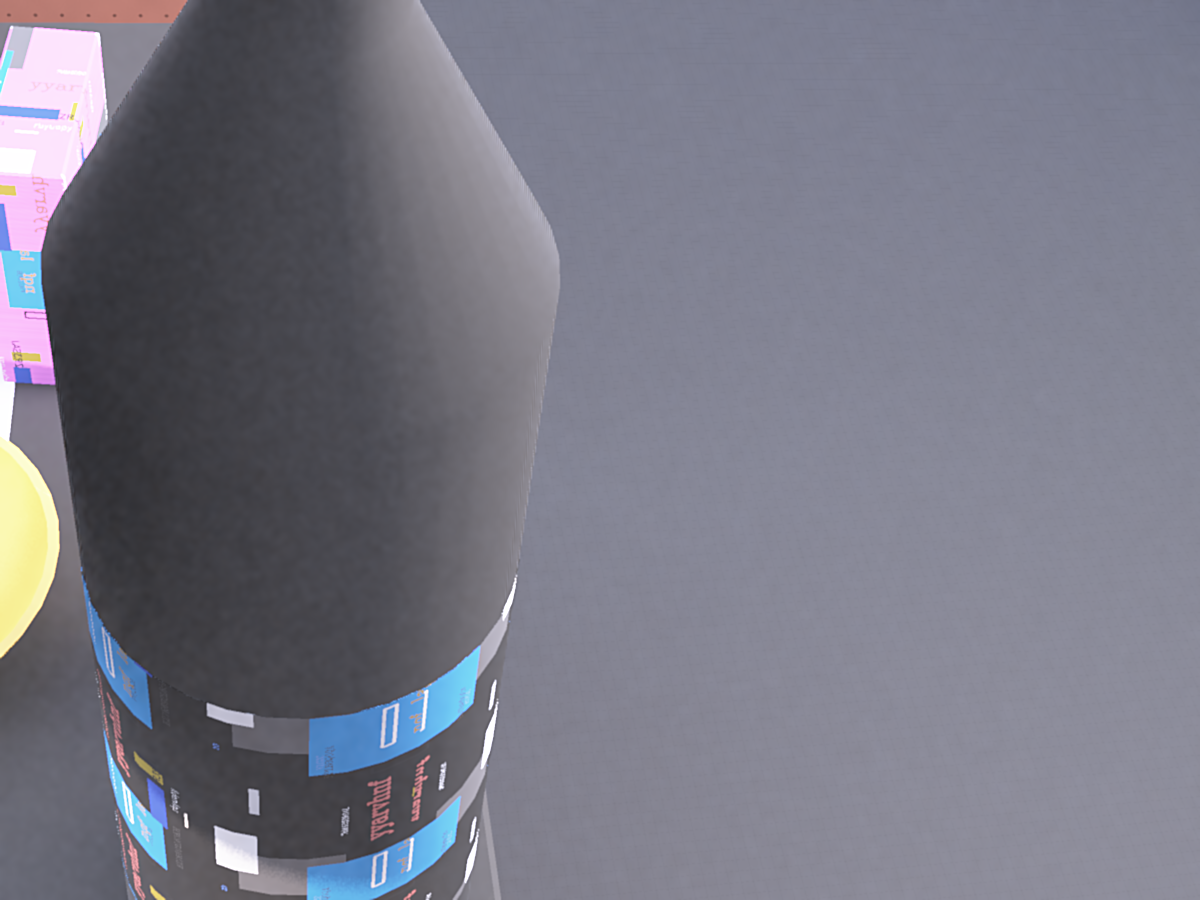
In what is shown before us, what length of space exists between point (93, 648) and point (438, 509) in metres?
0.105

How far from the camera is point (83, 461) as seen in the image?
314mm

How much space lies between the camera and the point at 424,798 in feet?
1.262

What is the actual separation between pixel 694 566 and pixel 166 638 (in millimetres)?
1120

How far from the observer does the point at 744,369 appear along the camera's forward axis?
5.223 ft

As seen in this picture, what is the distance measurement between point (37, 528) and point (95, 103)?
14.0cm

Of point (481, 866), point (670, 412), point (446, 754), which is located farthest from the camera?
point (670, 412)

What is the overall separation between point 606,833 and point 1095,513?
531 millimetres

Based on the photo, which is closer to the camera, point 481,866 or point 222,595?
point 222,595

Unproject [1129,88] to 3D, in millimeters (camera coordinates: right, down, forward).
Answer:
(565, -385, 1945)

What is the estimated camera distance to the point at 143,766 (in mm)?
375

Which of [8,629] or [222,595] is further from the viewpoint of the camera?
[8,629]

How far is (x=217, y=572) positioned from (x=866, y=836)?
1.050 m

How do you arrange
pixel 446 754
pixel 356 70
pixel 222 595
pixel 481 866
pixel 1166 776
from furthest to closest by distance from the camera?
pixel 1166 776, pixel 481 866, pixel 446 754, pixel 222 595, pixel 356 70

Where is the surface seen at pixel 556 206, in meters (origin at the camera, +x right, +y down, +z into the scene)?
(-0.041, -0.227, 1.703)

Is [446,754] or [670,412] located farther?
[670,412]

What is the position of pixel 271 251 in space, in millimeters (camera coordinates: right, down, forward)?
(-49, -30, 274)

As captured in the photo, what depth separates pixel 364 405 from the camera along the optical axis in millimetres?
285

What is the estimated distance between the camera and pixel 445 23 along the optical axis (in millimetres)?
1869

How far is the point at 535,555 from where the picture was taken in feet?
4.682

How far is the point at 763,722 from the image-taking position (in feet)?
4.430

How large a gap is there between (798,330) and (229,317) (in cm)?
137.8

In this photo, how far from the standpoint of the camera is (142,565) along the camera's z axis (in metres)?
0.319
